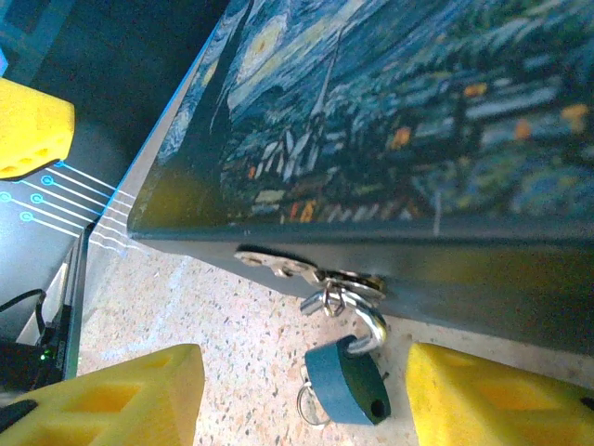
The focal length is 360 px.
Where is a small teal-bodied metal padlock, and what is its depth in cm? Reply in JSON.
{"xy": [345, 381], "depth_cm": 10.4}
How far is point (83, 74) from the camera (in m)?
0.567
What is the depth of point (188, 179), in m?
0.107
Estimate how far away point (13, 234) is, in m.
0.614
